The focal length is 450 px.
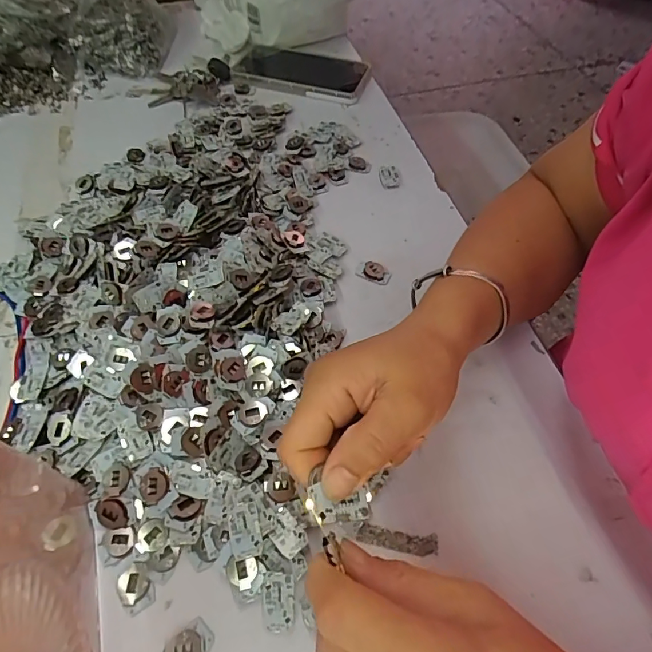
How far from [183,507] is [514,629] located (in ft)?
0.62

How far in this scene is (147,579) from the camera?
0.868ft

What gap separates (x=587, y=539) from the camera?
28.3 centimetres

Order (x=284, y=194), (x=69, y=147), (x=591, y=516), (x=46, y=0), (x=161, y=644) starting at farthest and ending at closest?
(x=46, y=0) → (x=69, y=147) → (x=284, y=194) → (x=591, y=516) → (x=161, y=644)

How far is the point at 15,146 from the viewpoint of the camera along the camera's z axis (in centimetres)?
48.8

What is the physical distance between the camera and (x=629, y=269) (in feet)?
0.80

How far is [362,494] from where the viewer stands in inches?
8.57

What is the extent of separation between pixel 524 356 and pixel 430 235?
0.14 meters

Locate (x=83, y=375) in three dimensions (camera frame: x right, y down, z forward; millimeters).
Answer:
(-170, 34, 311)

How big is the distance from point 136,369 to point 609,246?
320 mm

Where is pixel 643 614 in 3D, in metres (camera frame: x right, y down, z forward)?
(0.183, 0.165, 0.264)

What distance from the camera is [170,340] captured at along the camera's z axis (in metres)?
0.33

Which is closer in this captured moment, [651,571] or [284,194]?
[651,571]

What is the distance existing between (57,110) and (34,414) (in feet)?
1.36

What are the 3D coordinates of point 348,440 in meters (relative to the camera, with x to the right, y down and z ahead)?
(0.011, 0.053, 0.211)

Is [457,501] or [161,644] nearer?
[161,644]

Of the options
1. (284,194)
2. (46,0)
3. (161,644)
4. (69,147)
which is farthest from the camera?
(46,0)

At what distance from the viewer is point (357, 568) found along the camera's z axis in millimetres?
194

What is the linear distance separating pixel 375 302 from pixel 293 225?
108mm

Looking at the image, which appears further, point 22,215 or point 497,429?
point 22,215

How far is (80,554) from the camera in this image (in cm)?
27.3

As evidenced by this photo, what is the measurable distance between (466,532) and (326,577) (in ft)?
0.45

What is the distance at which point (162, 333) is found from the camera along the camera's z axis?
329 mm
